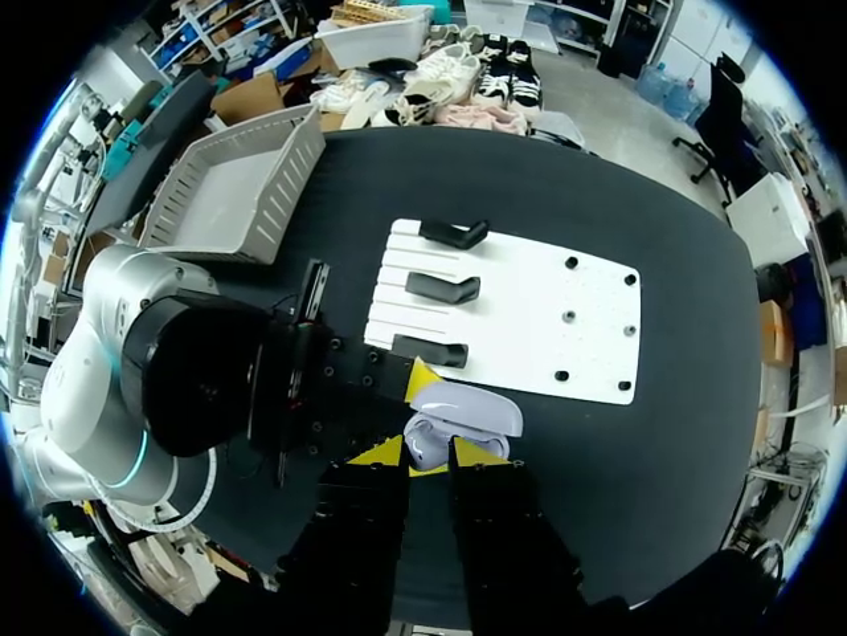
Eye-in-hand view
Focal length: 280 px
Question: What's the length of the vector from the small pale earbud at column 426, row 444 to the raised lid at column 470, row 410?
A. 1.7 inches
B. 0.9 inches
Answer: B

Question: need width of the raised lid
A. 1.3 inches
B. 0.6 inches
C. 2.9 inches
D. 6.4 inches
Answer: B

